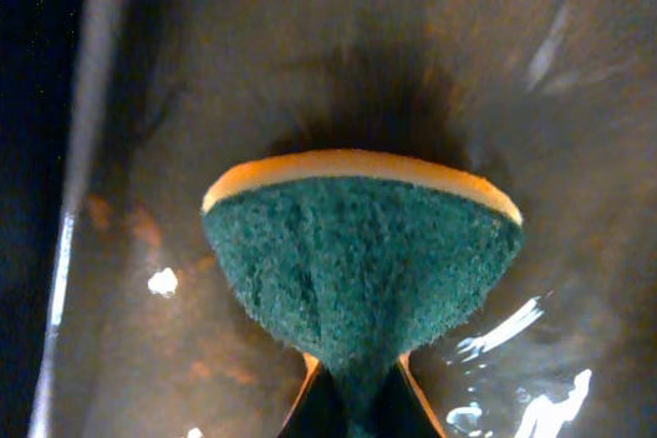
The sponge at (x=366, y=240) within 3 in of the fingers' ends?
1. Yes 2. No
1. Yes
